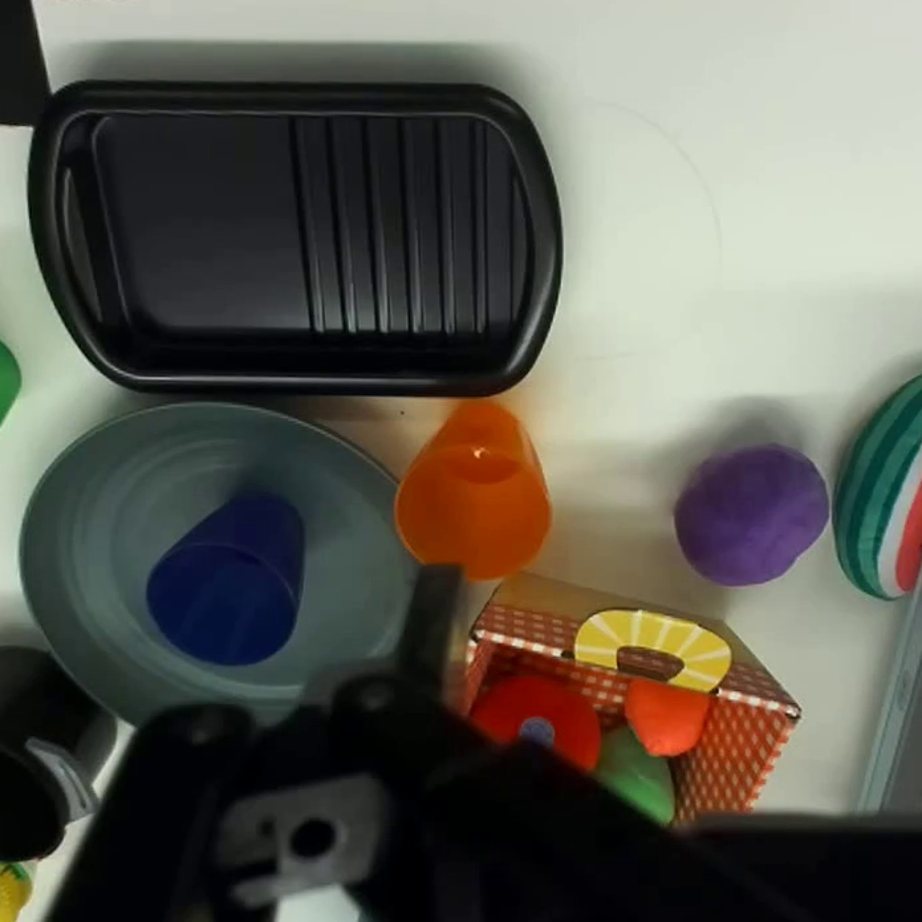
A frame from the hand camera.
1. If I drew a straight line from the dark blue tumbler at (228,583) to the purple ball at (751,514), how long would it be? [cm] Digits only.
26.7
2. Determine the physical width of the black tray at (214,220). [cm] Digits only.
15.1
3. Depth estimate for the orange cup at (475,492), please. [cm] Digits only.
54.9
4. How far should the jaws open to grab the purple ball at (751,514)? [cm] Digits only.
8.3
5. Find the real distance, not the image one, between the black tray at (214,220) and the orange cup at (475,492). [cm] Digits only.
19.8
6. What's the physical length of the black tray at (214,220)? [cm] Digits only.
25.7
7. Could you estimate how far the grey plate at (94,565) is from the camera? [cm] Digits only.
58.7
